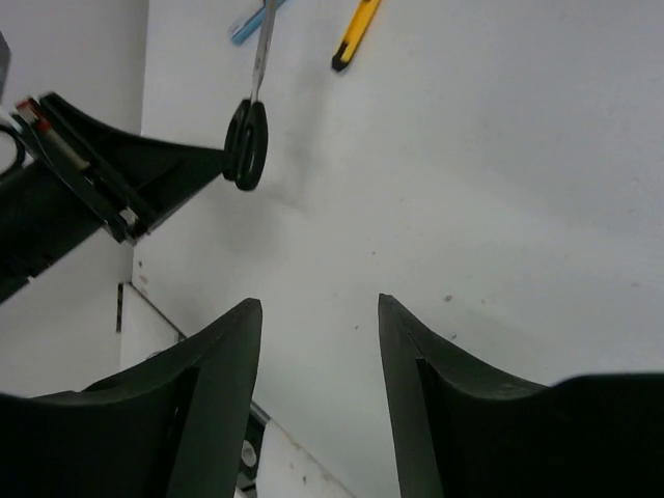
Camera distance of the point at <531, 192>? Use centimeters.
approximately 24.0 cm

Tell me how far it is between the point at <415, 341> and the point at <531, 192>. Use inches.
approximately 7.1 in

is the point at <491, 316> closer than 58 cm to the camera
yes

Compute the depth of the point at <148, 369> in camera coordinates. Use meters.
approximately 0.083 m

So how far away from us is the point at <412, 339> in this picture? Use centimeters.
approximately 9.9 cm

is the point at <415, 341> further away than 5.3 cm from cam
yes

